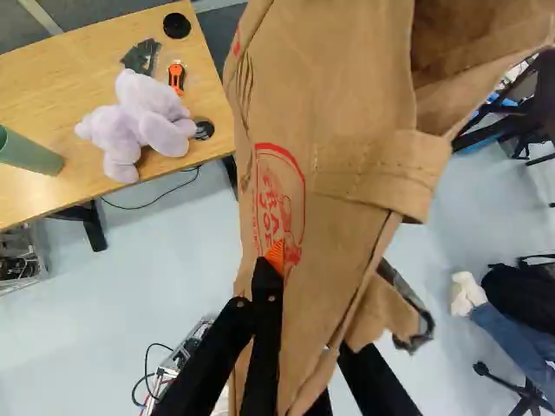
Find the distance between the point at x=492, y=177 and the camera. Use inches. Looks like 61.2 in.
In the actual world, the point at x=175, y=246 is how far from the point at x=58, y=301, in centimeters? It's about 72.7 cm.
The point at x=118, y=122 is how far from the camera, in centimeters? I'd say 51.0 cm.
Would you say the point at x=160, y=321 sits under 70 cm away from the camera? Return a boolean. False
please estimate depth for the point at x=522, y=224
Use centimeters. It's roughly 152.1 cm from the lens.
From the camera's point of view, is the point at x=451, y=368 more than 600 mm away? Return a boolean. True
